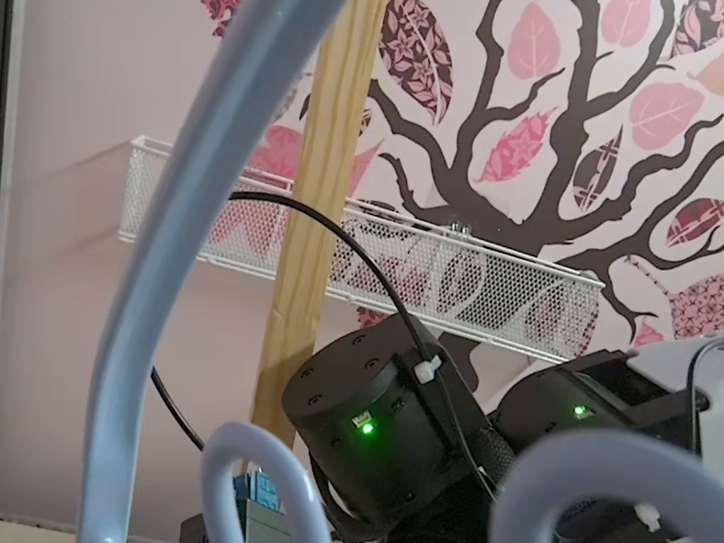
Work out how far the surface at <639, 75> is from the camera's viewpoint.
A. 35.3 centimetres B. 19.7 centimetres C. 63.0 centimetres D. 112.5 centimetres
C
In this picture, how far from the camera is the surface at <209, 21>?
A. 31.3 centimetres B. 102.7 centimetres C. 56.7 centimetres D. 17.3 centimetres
C
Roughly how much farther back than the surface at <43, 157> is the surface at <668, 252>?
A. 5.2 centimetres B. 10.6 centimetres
B
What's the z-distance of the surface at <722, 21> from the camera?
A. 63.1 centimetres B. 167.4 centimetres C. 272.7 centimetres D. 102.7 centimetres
A
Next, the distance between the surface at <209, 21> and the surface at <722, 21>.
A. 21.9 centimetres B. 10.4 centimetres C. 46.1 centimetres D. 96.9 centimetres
C
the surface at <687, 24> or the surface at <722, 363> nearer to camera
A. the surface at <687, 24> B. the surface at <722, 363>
B
